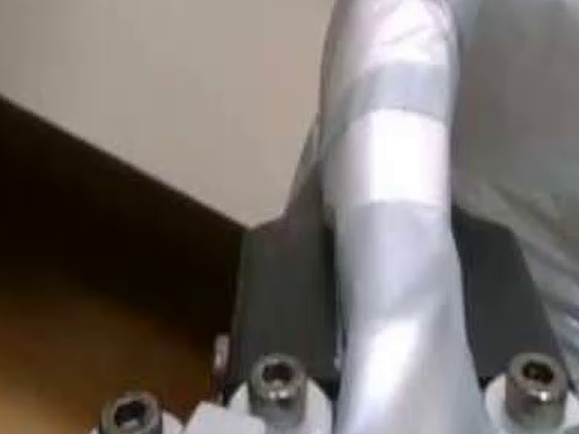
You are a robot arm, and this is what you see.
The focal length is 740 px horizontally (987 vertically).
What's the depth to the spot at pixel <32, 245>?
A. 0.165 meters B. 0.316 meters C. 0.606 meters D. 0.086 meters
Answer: C. 0.606 meters
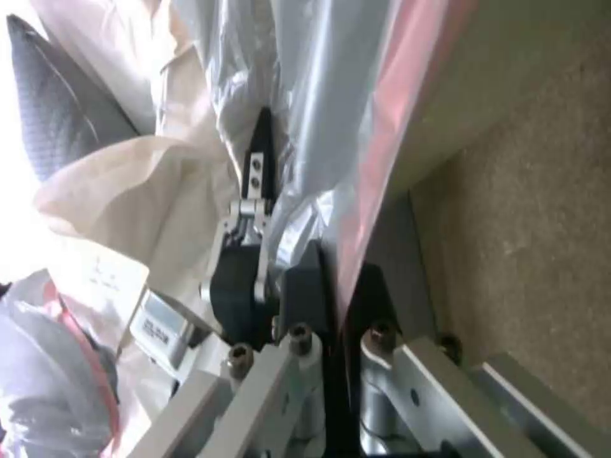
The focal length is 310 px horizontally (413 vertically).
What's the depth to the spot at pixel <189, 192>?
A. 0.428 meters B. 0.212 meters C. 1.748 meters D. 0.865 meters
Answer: A. 0.428 meters
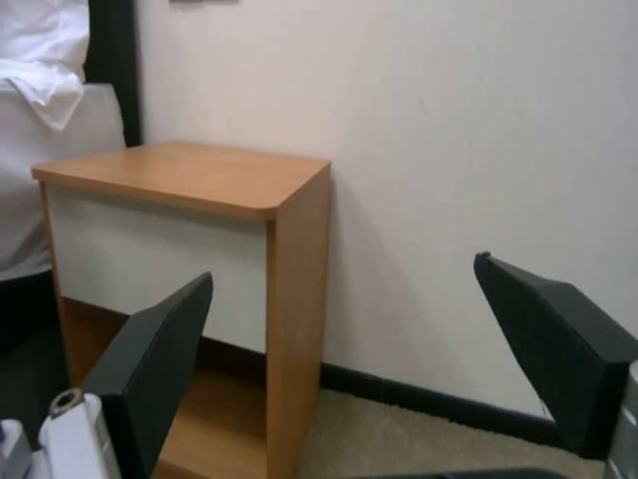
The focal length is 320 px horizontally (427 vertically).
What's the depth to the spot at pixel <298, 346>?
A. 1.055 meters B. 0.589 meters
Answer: B. 0.589 meters
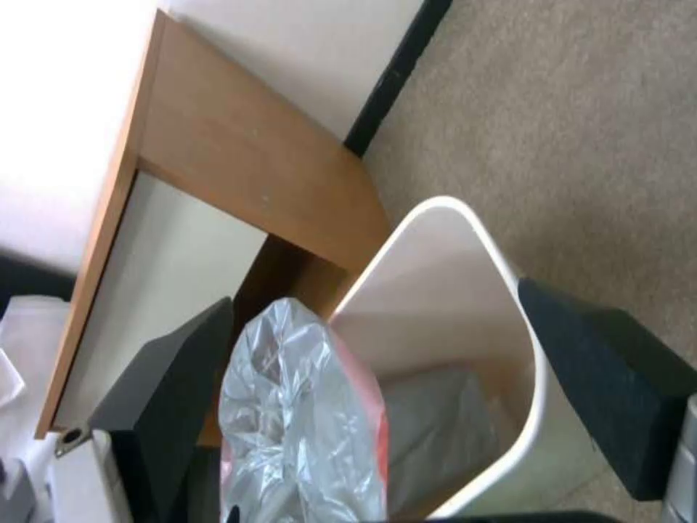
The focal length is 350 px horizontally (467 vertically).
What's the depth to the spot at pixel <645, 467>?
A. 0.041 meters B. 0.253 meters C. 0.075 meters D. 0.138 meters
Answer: C. 0.075 meters
